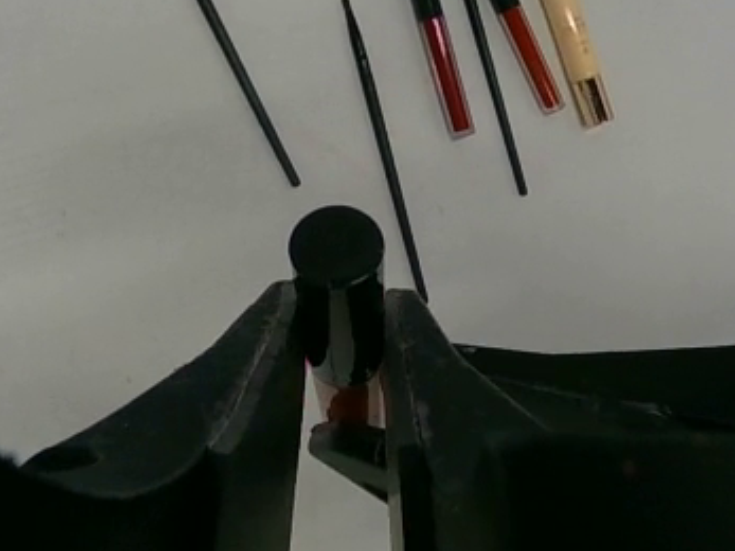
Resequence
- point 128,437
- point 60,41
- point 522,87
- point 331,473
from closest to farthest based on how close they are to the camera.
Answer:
point 128,437
point 60,41
point 331,473
point 522,87

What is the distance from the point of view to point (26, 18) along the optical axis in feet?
1.084

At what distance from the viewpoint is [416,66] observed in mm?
433

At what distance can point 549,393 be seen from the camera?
15.5 cm

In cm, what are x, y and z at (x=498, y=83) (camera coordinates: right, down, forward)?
(7.4, -10.8, 45.9)

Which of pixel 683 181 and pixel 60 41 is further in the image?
pixel 683 181

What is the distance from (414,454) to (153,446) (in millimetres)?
24

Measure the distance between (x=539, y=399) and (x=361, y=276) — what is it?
0.173 feet

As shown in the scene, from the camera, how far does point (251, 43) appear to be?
38.3cm

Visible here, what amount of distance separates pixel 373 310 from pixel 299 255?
0.051ft

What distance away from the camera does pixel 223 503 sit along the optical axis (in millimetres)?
72

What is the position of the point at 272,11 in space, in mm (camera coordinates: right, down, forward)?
(-46, -127, 389)

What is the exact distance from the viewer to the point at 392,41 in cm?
42.6

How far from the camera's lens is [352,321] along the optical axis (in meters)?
0.129

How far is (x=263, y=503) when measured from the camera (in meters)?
0.095

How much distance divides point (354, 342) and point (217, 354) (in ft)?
0.104

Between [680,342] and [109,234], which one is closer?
[109,234]

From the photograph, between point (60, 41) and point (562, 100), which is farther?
point (562, 100)

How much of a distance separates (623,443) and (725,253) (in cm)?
58.2

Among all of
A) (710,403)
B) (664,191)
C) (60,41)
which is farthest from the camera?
(664,191)

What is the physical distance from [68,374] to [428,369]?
0.269m

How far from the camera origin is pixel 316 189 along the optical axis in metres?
0.400

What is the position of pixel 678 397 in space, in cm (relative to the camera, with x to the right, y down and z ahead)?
(5.5, 2.1, 14.8)
